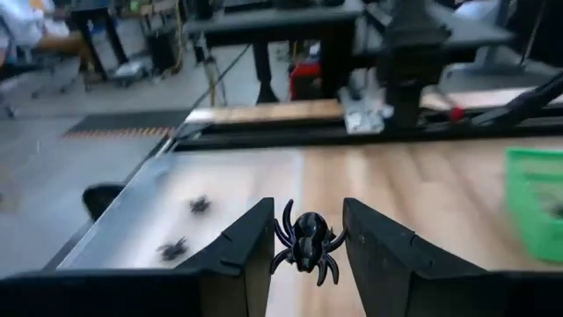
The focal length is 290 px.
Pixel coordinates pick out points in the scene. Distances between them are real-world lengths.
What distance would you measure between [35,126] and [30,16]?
1533mm

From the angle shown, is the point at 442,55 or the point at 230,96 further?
the point at 230,96

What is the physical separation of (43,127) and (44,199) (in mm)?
1467

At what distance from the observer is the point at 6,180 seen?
6.938 ft

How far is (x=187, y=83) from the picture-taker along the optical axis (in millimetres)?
3581

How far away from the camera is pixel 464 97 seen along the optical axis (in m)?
0.53

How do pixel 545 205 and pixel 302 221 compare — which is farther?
pixel 545 205

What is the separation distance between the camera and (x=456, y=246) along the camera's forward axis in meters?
0.28

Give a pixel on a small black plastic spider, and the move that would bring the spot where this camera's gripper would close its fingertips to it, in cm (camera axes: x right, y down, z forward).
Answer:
[306,245], offset (-0.2, 0.9, -1.3)

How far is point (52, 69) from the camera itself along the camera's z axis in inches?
173.78

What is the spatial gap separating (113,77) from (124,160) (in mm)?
2174

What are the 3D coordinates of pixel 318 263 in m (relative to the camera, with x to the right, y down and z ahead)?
(0.012, 0.035, 0.096)

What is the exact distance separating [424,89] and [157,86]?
3757mm

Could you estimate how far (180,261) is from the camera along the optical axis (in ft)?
0.95

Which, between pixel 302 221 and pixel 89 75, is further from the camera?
pixel 89 75

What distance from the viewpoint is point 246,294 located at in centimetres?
6.1

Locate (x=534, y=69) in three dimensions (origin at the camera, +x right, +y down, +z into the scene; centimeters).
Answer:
(202.6, -74.5, 228.1)

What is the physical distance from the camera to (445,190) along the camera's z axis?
0.34 metres
